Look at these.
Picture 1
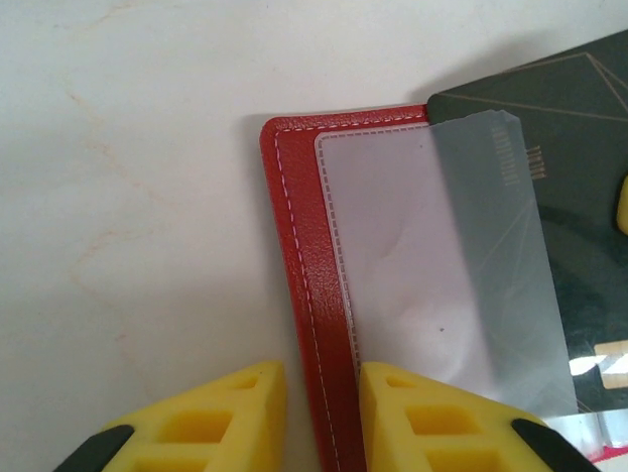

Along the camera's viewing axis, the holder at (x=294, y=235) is 9.0 centimeters out.
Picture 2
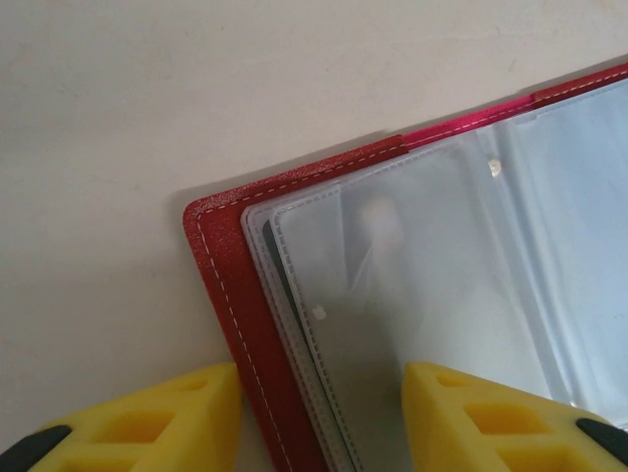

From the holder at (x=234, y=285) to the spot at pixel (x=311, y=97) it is 5.1 centimeters.
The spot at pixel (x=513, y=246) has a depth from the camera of 11.2 centimeters.
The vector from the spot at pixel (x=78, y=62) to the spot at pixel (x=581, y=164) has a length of 13.8 centimeters.
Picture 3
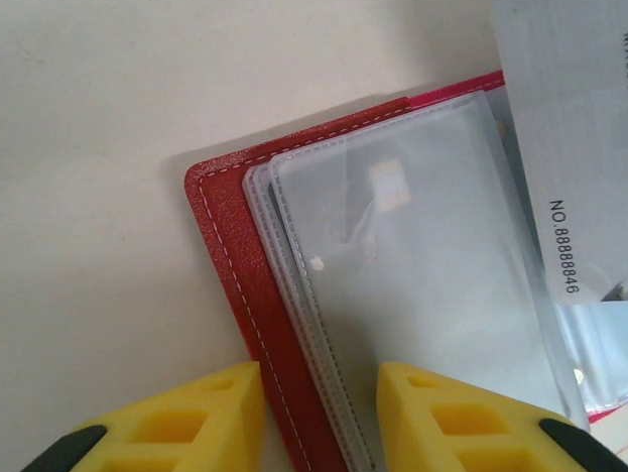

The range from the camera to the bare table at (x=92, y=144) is 9.1 centimeters.
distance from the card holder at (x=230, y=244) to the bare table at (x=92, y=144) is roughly 3.9 centimeters
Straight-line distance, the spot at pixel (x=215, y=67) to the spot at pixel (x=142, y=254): 4.9 centimeters.
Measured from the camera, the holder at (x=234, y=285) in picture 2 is 9.6 centimeters away.
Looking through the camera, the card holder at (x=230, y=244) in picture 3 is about 9.5 centimeters away.
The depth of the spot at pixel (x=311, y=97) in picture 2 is 10.2 centimeters.
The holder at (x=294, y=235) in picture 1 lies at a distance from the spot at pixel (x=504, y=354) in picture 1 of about 5.9 centimeters.
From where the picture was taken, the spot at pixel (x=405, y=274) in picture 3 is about 9.9 centimeters away.
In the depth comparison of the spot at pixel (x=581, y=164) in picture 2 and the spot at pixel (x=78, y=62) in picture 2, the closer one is the spot at pixel (x=78, y=62) in picture 2.
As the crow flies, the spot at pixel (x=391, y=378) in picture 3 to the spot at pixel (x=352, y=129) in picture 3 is 5.9 centimeters.
